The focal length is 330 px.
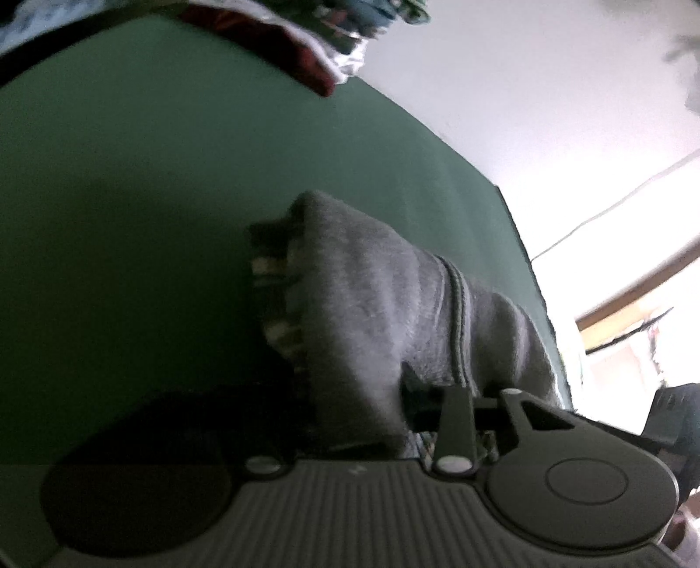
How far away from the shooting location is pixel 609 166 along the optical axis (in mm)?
634

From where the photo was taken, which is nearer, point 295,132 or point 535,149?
point 295,132

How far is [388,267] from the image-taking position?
14.7cm

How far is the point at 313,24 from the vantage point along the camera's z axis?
0.928 feet

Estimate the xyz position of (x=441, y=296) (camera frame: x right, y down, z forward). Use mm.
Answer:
(46, 3, 183)

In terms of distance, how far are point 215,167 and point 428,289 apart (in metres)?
0.163

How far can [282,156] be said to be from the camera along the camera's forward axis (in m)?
0.253

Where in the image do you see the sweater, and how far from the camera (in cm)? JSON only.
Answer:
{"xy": [372, 306], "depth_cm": 12.5}

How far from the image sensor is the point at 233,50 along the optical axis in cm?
29.0

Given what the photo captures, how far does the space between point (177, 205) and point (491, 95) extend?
62.3cm

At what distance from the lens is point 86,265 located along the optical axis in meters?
0.116

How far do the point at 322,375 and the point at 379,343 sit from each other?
0.024m

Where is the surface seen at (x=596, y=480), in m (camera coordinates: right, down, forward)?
(0.050, 0.041, 0.047)

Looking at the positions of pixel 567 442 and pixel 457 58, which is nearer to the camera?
pixel 567 442

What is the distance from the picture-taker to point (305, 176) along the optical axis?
25.8 centimetres

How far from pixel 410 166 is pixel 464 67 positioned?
29.4 cm

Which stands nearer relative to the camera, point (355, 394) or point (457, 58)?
point (355, 394)

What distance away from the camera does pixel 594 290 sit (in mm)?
1062
